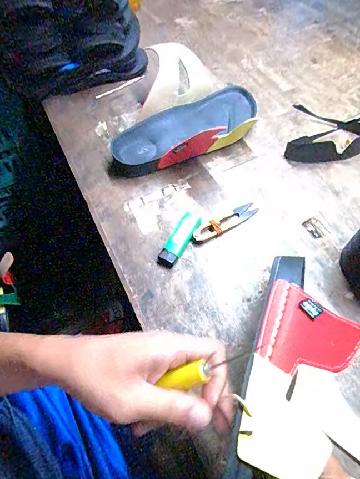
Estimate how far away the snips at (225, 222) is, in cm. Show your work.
Opposite edges: (191, 240), (255, 205)
True size ≈ 9.7 cm
Size in pixels = √((255 − 191)² + (240 − 205)²) = 73 px
Focal length ≈ 320 px
Depth = focal length × true size ÷ size in pixels = 320 × 9.7 ÷ 73 = 42.5 cm
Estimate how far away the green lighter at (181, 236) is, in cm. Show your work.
Opposite edges: (195, 214), (162, 266)
True size ≈ 8.0 cm
Size in pixels = √((195 − 162)² + (266 − 214)²) = 62 px
Depth = focal length × true size ÷ size in pixels = 320 × 8.0 ÷ 62 = 41.3 cm
